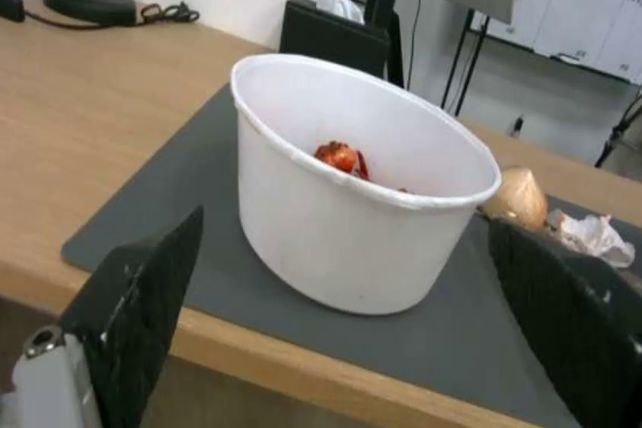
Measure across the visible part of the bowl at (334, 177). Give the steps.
Real size ≈ 18.6 cm
Edge pixels: (235, 112), (451, 254)
Size in the image = √((451 − 235)² + (254 − 112)²) = 258 px
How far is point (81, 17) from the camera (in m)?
0.62
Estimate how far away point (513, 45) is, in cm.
255.3
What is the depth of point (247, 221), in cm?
31.0
